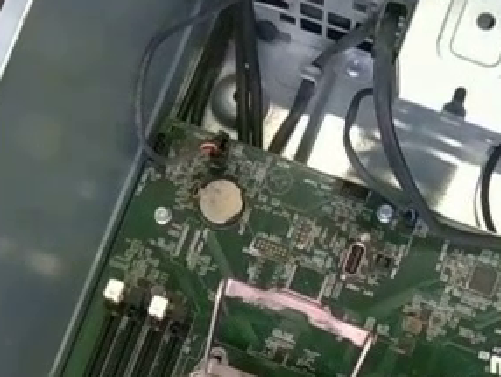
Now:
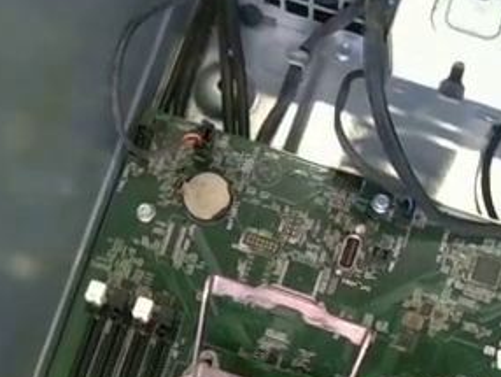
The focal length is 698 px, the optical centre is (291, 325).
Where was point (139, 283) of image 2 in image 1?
[154, 282]
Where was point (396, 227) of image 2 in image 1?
[399, 236]
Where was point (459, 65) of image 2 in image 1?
[462, 91]
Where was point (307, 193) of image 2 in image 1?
[315, 202]
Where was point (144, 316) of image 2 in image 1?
[159, 314]
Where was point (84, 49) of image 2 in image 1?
[113, 64]
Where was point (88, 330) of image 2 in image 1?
[105, 325]
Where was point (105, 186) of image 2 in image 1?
[125, 190]
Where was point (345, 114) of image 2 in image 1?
[354, 129]
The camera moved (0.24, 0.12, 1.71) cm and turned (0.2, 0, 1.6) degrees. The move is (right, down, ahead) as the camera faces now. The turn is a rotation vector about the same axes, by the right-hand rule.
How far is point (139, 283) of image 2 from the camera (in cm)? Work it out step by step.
In image 1: (154, 282)
Lens distortion: small
Corrected for the turn = (154, 282) rotated by (-0.2, 0, -1.6) degrees = (153, 288)
Parallax in x = 153 - 139 = 14 px
Pixels from centre = 153 - 291 = -138 px
Depth = (focal length * move right - pixels from centre * move ahead) / parallax = (698 * 0.24 - (-138) * 1.71) / 14 = (167.52 - (-235.98)) / 14 = 403.5 / 14 = 28.8 cm
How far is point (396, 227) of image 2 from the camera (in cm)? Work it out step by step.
In image 1: (399, 236)
Lens distortion: small
Corrected for the turn = (399, 236) rotated by (-0.2, 0, -1.6) degrees = (396, 235)
Parallax in y = 235 - 227 = 8 px, too small to triangulate
Depth by eye: about 29.7 cm
